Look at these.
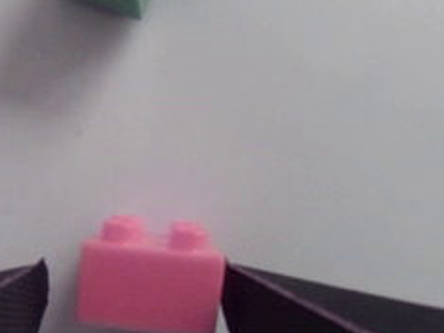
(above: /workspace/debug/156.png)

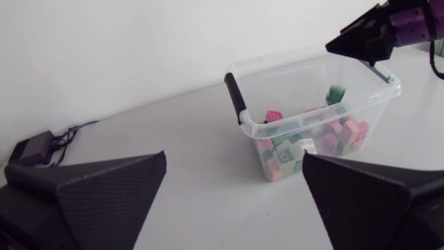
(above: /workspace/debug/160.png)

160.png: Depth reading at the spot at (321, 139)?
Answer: 32.9 centimeters.
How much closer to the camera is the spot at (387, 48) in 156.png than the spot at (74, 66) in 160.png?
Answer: 40.5 centimeters.
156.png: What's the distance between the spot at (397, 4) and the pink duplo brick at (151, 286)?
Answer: 12.1 centimeters.
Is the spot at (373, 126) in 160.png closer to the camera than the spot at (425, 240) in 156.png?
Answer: No.
